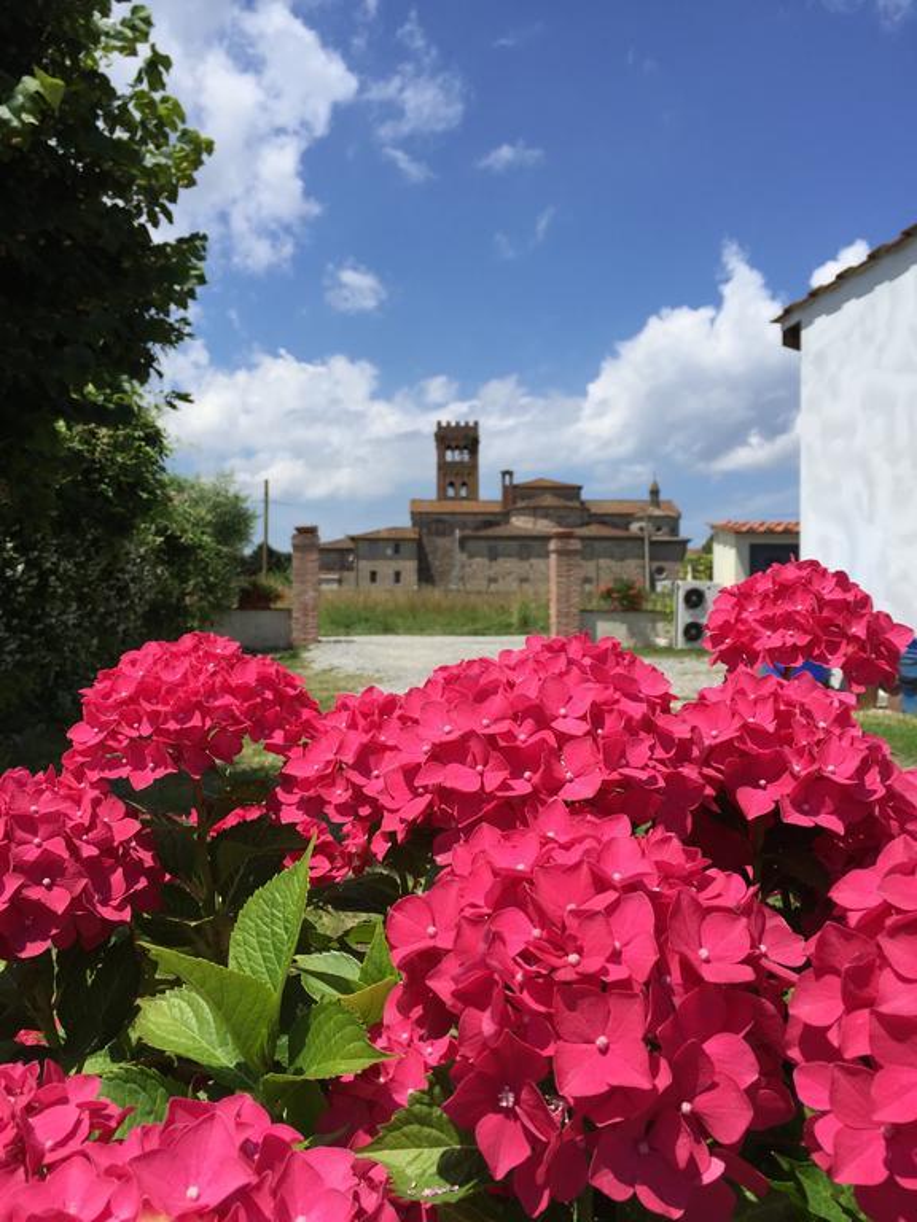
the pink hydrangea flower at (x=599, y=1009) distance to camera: 0.481 m
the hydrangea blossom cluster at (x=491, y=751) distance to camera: 0.549 m
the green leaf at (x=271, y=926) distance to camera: 0.534 m
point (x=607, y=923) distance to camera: 0.487 m
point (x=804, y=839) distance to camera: 0.569 m
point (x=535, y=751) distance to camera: 0.548 m
